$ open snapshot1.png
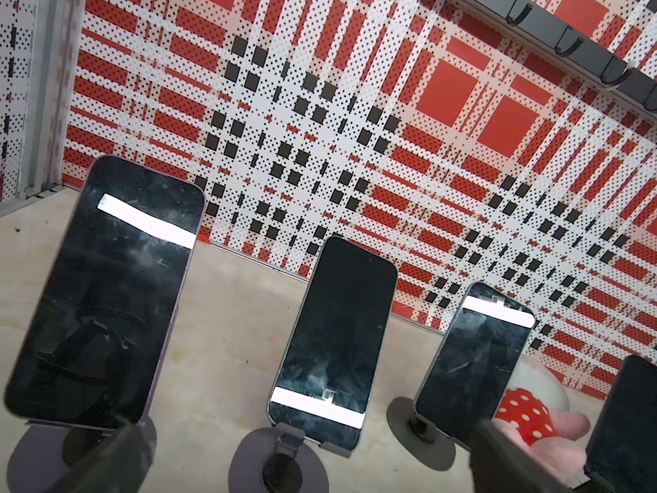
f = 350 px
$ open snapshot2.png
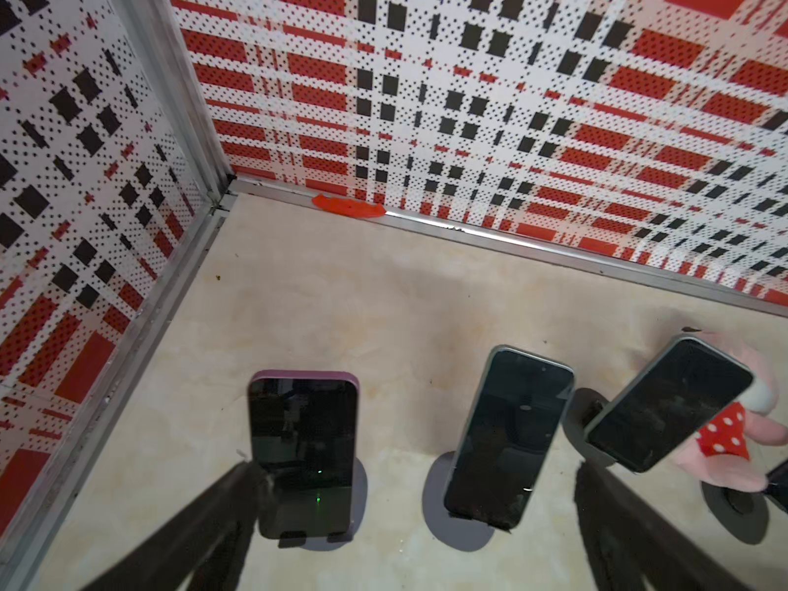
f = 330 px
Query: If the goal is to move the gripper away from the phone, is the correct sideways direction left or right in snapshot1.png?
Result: right
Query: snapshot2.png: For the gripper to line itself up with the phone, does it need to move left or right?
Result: right
